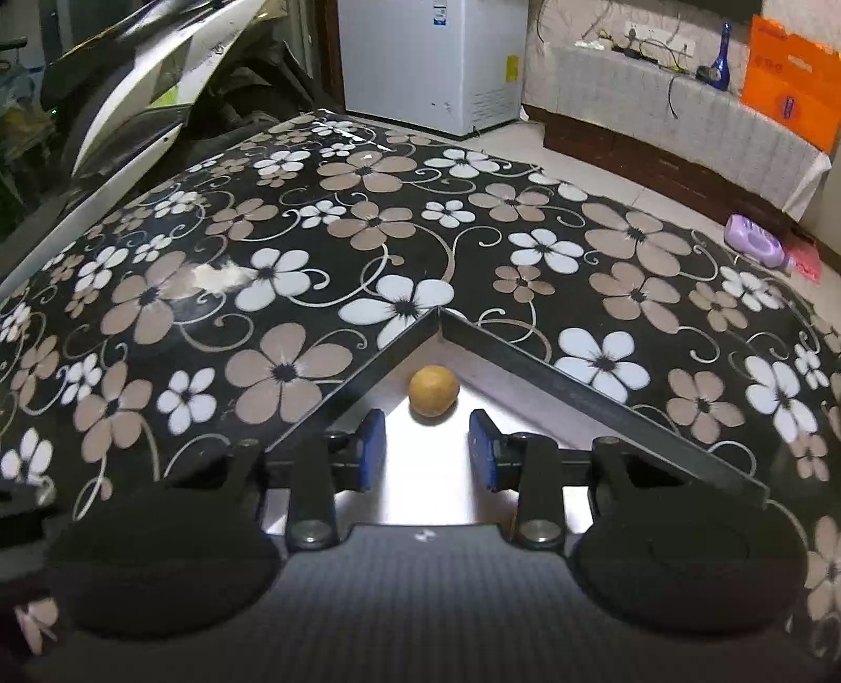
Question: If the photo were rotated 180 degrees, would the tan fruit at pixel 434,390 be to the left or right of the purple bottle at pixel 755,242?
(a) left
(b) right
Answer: b

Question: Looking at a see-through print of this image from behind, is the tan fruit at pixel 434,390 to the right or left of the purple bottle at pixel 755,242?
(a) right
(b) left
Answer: a

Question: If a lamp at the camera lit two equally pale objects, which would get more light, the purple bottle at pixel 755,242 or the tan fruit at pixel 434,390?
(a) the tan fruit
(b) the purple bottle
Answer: a

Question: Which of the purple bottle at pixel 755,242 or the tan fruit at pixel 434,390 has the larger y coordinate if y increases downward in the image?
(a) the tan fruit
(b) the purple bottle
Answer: a

